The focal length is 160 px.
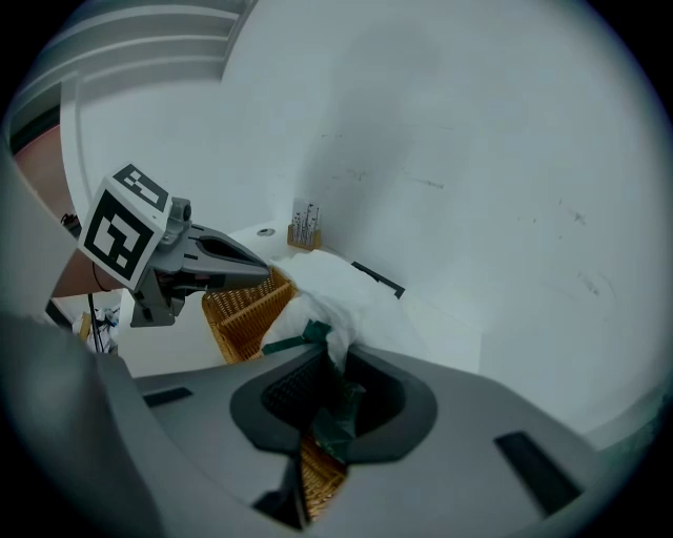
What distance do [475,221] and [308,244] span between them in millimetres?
417

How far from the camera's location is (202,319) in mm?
252

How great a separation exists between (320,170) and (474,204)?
36.6 cm

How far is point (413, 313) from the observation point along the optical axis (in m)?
0.314

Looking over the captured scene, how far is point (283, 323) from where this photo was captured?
0.127 m

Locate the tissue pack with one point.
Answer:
(341, 284)

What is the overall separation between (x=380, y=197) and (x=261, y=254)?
14.16 inches

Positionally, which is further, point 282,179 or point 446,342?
point 282,179

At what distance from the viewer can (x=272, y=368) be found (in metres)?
0.064

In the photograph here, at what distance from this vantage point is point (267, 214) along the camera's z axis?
656 millimetres

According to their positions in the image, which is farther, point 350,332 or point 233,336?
point 233,336

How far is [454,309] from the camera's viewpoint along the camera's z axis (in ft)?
0.978

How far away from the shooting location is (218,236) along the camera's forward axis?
0.168m

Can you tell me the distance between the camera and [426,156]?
0.741 ft

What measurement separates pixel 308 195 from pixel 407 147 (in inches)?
12.02

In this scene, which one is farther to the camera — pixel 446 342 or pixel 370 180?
pixel 370 180

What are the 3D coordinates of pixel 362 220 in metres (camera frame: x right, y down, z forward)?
(0.060, -0.114, 0.372)

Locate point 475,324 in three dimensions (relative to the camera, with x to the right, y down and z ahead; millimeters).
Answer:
(304, 126, 272)
